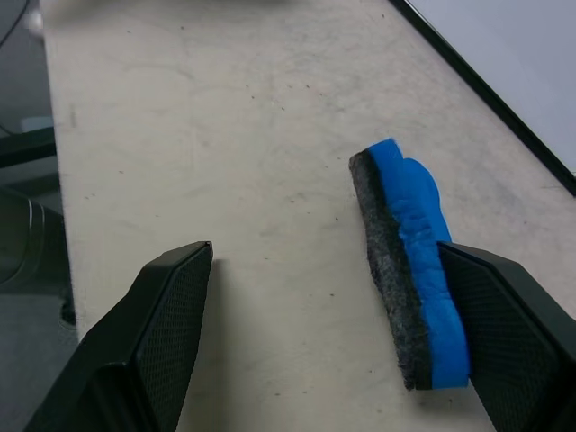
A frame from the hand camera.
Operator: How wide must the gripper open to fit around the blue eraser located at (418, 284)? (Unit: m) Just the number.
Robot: 0.020
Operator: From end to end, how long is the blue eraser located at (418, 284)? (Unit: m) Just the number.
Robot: 0.072
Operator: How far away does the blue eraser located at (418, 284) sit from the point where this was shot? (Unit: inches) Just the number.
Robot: 3.6
